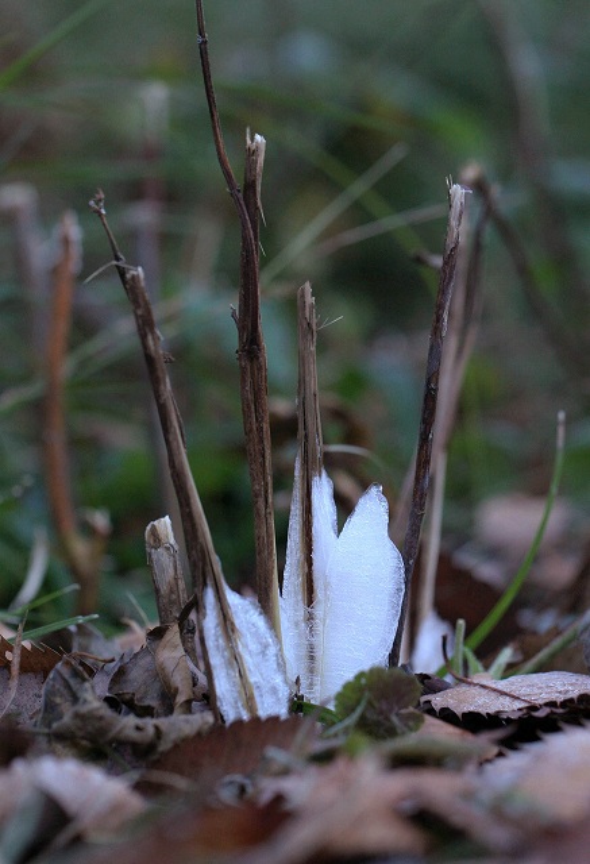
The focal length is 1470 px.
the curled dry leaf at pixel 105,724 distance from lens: 34 cm
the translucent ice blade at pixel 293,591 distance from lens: 38 cm
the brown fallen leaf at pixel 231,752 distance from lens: 33 cm
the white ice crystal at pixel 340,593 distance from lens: 37 cm
